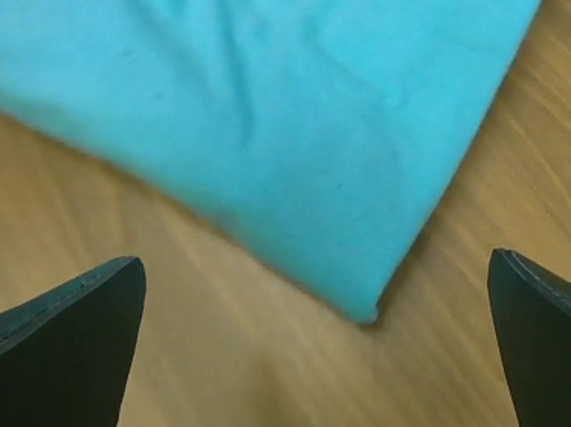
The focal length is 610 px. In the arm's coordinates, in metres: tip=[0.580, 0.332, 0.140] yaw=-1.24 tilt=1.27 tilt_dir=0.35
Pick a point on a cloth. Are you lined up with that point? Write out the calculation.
Cloth: at (266, 12)
Where the gripper would land if lowered vertically: (340, 331)
Gap right in the picture ≈ -0.029 m
Gap up in the picture ≈ 0.136 m
Picture right, in the arm's axes = (cos(yaw), sin(yaw)) = (cos(-1.24), sin(-1.24)) = (0.325, -0.946)
Picture up, in the arm's axes = (-sin(yaw), cos(yaw)) = (0.946, 0.325)
Move = gap right × picture right + gap up × picture up = -0.029 × (0.325, -0.946) + 0.136 × (0.946, 0.325) = (0.119, 0.072) m
New position = tip + move = (0.580, 0.332) + (0.119, 0.072) = (0.699, 0.404) m
Length of the move = √(0.119² + 0.072²) = 0.139 m
Lined up (within 0.02 m)? 0.139 ≥ 0.02, so no
